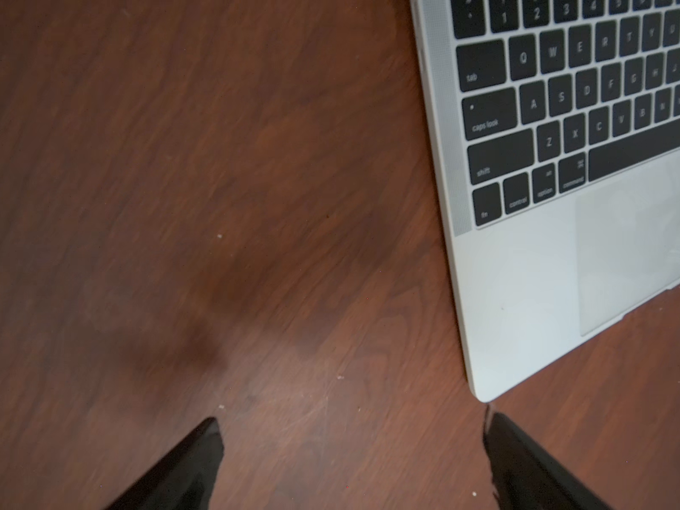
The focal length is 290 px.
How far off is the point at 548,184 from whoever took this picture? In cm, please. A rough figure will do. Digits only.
15
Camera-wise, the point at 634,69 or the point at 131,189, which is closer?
point at 131,189
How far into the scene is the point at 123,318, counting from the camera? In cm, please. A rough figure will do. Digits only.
11
